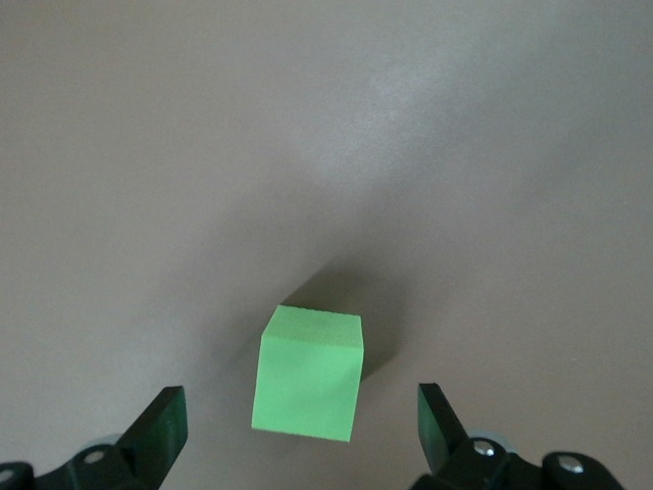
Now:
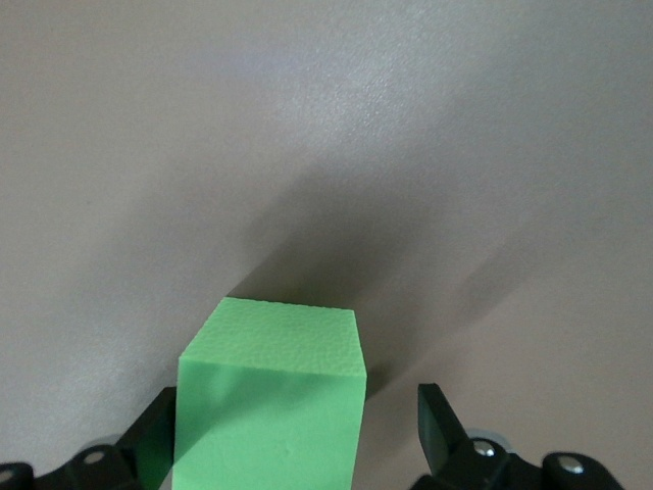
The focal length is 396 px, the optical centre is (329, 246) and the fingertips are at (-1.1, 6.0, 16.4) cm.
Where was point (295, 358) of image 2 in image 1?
[324, 339]
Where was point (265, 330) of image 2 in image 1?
[306, 324]
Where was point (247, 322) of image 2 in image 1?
[295, 320]
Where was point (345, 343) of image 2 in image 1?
[353, 334]
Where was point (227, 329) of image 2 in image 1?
[283, 323]
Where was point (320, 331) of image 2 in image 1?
[339, 326]
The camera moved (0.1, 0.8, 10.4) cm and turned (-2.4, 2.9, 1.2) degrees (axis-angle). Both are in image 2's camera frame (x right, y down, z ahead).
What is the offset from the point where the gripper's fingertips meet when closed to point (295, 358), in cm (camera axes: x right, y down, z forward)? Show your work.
Match in image 1: (324, 339)
Lens distortion: small
With the camera's turn undone = (324, 339) rotated by (2.4, -2.9, -1.2) degrees = (306, 322)
Disparity in y = 322 − 358 = -36 px
Pixels from centre = 322 − 246 = 76 px
Depth = (focal length × move down − pixels from centre × move ahead) ÷ disparity = (396 × 0.8 − 76 × 10.4) ÷ (-36) = (316.8 − 790.4) ÷ (-36) = -473.6 ÷ (-36) = 13.2 cm
Right of the camera = (x − centre x) × depth ÷ focal length = (295 − 329) × 13.2 ÷ 396 = -1.1 cm
Down from the camera = (y − centre y) × depth ÷ focal length = (358 − 246) × 13.2 ÷ 396 = 3.7 cm
Offset = (right, down, depth) − fingertips = (-1.1, 3.7, 13.2) − (-1.1, 6.0, 16.4) = (0.0, -2.3, -3.2) cm
Between the fingers? no
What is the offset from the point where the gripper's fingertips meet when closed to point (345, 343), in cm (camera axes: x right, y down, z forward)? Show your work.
Match in image 1: (353, 334)
Lens distortion: small
With the camera's turn undone = (353, 334) rotated by (2.4, -2.9, -1.2) degrees = (334, 316)
Disparity in y = 316 − 343 = -27 px
Pixels from centre = 316 − 246 = 70 px
Depth = (focal length × move down − pixels from centre × move ahead) ÷ disparity = (396 × 0.8 − 70 × 10.4) ÷ (-27) = (316.8 − 728) ÷ (-27) = -411.2 ÷ (-27) = 15.2 cm
Right of the camera = (x − centre x) × depth ÷ focal length = (345 − 329) × 15.2 ÷ 396 = 0.6 cm
Down from the camera = (y − centre y) × depth ÷ focal length = (343 − 246) × 15.2 ÷ 396 = 3.7 cm
Offset = (right, down, depth) − fingertips = (0.6, 3.7, 15.2) − (-1.1, 6.0, 16.4) = (1.7, -2.3, -1.2) cm
Between the fingers? no
